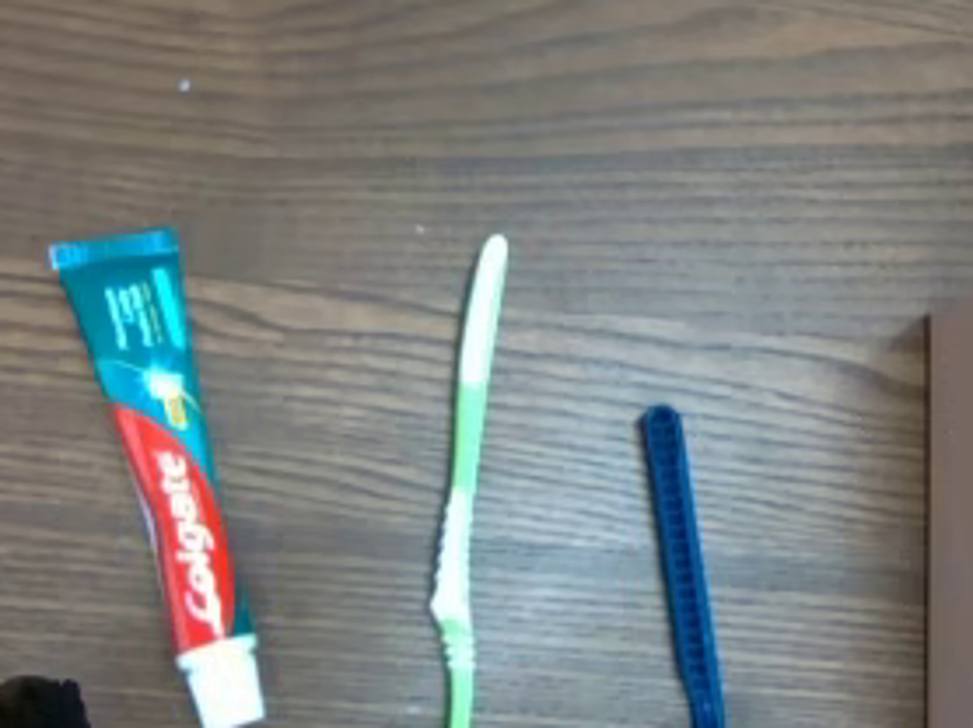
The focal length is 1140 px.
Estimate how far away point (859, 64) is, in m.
0.402
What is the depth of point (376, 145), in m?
0.360
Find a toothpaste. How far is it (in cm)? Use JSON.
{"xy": [124, 267], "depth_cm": 32.7}
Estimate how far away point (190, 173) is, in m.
0.347
